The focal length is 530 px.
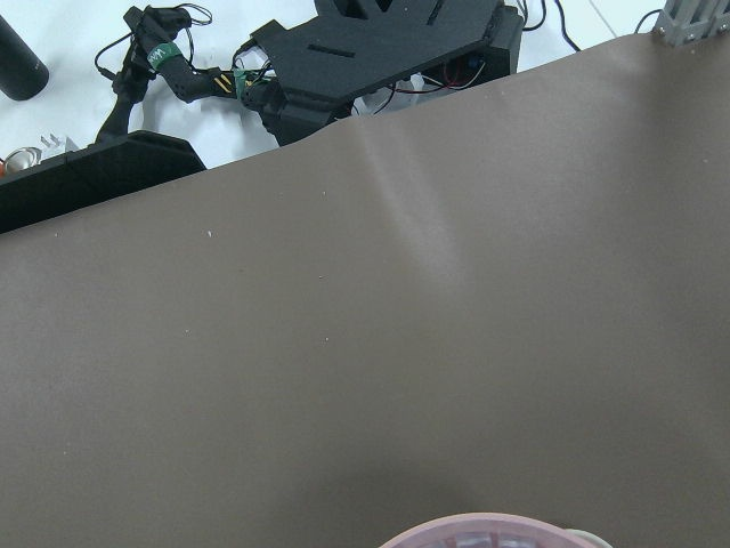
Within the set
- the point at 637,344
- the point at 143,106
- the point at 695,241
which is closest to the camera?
the point at 637,344

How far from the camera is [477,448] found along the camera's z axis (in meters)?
0.38

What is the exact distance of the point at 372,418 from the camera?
0.40 metres

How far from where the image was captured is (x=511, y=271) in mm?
437

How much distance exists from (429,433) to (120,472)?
24.3 cm

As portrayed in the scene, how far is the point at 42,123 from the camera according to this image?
738 millimetres

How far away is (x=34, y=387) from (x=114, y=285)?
0.11 meters

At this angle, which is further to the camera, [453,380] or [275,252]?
[275,252]

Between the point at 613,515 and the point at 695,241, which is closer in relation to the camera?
the point at 613,515

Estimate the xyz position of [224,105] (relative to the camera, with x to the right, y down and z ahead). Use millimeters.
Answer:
(-188, -228, 704)

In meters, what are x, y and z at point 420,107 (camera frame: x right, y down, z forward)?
(0.054, -0.167, 0.523)

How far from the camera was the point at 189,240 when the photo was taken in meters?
0.50

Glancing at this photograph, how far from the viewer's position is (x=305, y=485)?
390 mm

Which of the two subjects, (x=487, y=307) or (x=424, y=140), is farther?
(x=424, y=140)

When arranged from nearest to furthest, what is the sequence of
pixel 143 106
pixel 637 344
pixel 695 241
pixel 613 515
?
pixel 613 515, pixel 637 344, pixel 695 241, pixel 143 106

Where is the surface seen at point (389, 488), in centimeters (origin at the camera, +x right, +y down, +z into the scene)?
(1.7, 15.1, 38.0)

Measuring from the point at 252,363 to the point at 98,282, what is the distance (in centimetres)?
17.8

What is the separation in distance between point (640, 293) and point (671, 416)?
94 millimetres

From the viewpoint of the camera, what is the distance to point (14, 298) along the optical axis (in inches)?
19.68

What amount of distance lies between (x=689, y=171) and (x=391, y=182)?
25.4 cm

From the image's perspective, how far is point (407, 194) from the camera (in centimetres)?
48.3

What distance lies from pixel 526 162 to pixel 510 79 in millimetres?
101

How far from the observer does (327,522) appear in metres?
0.38
